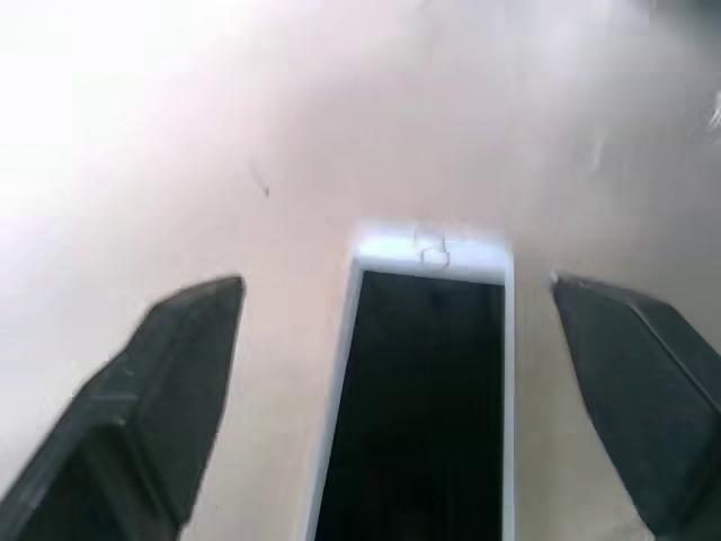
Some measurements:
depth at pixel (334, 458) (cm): 10.8
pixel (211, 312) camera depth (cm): 8.1
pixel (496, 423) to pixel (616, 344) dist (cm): 4.6
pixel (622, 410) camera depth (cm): 7.4
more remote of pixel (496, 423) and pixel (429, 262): pixel (429, 262)
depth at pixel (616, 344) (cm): 7.5
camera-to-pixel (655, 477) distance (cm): 6.8
